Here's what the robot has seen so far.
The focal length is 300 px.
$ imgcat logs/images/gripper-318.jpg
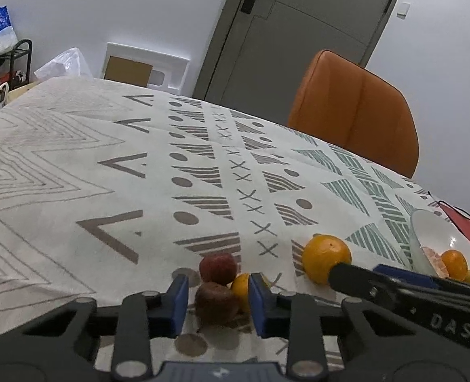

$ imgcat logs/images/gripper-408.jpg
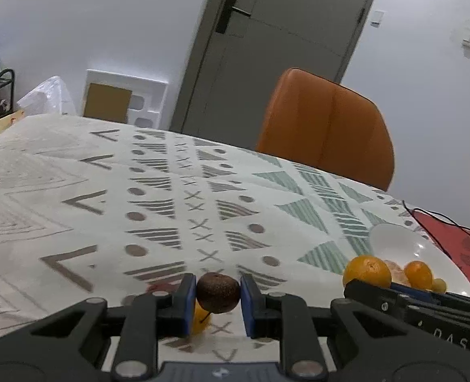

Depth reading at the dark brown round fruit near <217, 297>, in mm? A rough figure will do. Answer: 130
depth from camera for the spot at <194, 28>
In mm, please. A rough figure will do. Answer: 1387
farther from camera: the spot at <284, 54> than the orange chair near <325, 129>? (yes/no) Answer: yes
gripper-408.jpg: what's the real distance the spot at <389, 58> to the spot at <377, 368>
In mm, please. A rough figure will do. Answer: 1590
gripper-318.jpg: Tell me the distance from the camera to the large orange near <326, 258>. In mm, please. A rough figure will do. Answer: 204
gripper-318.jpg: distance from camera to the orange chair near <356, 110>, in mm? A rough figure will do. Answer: 756
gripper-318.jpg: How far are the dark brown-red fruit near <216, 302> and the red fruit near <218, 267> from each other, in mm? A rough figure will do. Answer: 24
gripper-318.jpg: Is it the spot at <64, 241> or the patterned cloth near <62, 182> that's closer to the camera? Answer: spot at <64, 241>
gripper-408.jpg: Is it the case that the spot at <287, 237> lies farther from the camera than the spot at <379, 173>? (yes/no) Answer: no
